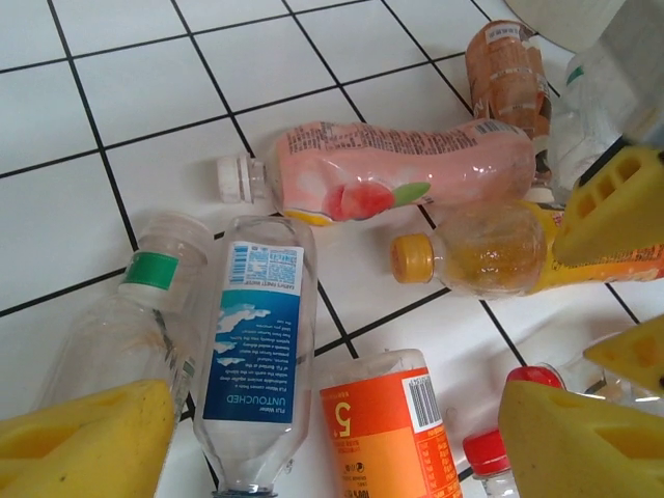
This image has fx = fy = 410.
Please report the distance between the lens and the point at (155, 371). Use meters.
0.190 m
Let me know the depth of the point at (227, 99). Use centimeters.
33.6 cm
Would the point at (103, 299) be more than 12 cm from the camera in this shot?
yes
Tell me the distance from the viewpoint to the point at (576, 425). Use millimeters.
69 mm
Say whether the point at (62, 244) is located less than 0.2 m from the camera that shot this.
no
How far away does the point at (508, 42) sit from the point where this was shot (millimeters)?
320 mm
